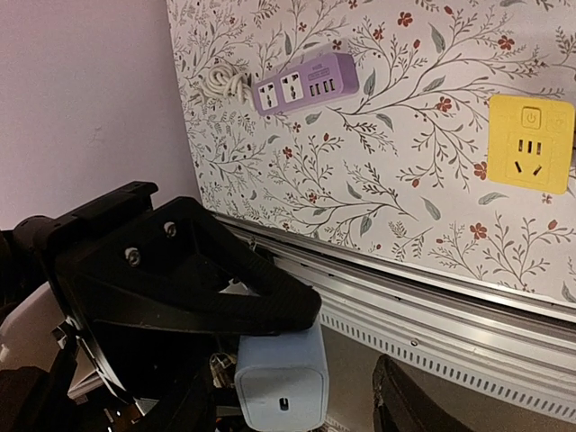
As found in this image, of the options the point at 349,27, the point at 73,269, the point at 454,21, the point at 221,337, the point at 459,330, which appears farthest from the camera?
the point at 459,330

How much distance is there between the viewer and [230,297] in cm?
9.3

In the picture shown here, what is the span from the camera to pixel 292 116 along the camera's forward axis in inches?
16.51

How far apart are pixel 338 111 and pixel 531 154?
244mm

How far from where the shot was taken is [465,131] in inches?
9.98

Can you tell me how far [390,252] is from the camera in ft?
1.218

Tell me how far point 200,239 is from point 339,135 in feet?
0.946

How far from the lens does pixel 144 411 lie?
0.356 ft

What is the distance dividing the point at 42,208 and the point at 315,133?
0.594 metres

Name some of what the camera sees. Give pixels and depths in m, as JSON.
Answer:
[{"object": "plug", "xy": [281, 389], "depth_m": 0.081}, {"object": "strip", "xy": [292, 84], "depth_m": 0.357}]

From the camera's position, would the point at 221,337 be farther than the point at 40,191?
No

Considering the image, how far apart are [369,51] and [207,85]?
295mm

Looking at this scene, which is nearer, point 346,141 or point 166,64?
point 346,141

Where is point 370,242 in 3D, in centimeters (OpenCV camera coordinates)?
(10.6, 3.7, 39.2)

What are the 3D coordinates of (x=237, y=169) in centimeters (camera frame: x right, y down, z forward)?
(-9.9, -8.5, 57.4)

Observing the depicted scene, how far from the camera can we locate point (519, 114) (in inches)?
5.81

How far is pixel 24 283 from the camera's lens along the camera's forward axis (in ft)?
0.401

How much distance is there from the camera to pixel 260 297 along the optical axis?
0.094 metres
